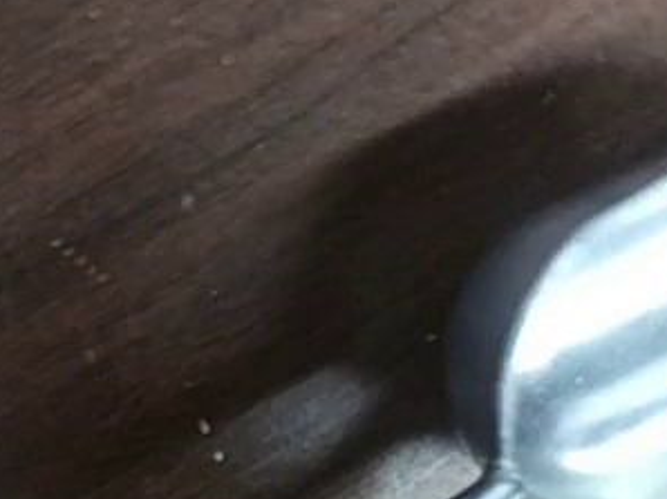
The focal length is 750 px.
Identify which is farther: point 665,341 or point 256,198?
point 256,198

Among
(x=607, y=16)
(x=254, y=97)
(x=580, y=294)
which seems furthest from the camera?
(x=607, y=16)

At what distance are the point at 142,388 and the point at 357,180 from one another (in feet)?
0.17

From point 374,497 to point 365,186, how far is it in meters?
0.06

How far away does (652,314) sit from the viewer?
10.7 centimetres

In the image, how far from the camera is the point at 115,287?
0.397 ft

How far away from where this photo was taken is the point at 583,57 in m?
0.15

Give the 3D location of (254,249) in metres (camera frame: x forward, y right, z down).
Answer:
(0.128, -0.013, 0.000)

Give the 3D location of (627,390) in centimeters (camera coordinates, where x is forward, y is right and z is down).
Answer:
(10.6, 4.3, 2.2)

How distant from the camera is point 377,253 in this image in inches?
5.30

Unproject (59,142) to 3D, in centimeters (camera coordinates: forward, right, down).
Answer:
(11.8, -4.5, -1.7)

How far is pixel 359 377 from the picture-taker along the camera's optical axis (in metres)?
0.13

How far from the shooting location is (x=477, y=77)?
14.0 centimetres

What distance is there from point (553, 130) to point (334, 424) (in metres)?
0.07

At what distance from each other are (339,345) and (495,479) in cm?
4.1

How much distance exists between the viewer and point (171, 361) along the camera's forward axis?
0.12 metres

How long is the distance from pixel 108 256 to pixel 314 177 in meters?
0.04

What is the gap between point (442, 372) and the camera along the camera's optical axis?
0.455 ft

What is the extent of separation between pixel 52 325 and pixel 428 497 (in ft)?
0.25

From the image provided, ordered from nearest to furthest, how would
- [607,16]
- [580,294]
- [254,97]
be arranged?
[580,294] < [254,97] < [607,16]

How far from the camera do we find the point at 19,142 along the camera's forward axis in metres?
0.12

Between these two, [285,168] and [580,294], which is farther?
[285,168]
